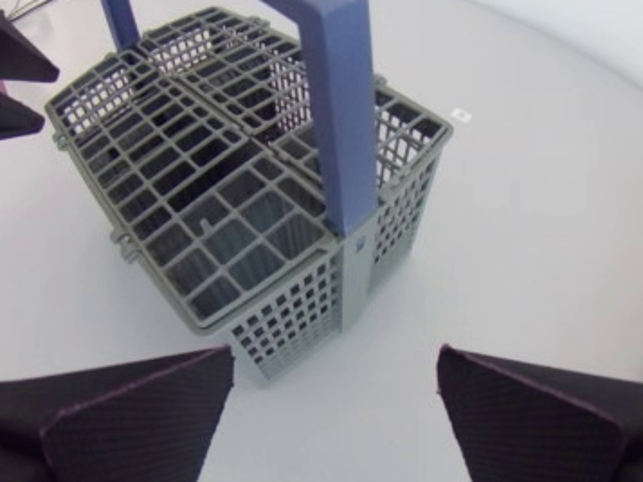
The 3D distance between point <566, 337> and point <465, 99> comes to 249 mm.
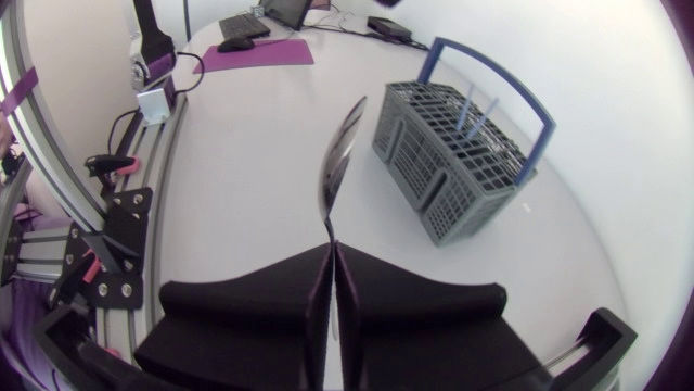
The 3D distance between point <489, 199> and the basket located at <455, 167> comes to 51 mm.
